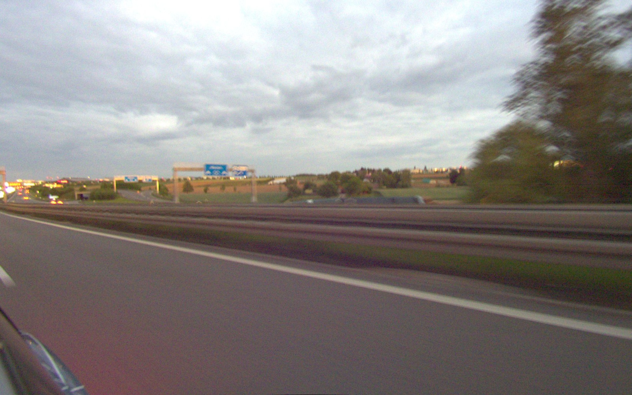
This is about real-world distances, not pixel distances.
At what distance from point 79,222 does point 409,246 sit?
24.7m

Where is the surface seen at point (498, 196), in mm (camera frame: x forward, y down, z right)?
(38681, -12, 22023)

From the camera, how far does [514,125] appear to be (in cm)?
4654

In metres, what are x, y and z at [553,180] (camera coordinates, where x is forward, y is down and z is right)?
(39.93, -1.83, 29.50)

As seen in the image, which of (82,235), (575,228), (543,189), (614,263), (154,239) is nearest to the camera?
(614,263)

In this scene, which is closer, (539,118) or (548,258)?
(548,258)

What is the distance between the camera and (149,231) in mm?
14752

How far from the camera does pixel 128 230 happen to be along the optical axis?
1599cm

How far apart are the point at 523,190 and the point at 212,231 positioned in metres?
39.2

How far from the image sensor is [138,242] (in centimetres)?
1192

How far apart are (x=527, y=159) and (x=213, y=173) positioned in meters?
52.9

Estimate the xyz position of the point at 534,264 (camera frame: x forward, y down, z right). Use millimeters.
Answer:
(5158, 1042, 3503)

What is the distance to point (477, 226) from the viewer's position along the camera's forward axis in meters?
8.07

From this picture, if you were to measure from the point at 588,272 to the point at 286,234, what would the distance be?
5856 mm

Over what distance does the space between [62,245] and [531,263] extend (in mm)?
13673

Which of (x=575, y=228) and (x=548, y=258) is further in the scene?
(x=575, y=228)

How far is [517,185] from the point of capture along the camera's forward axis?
38389mm

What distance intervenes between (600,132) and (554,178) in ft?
26.4

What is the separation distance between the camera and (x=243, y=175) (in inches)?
2790

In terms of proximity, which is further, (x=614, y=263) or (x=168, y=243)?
(x=168, y=243)

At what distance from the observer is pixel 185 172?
62.8 m

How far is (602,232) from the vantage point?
6.67 metres

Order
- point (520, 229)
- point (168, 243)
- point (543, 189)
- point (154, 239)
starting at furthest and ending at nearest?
point (543, 189) → point (154, 239) → point (168, 243) → point (520, 229)
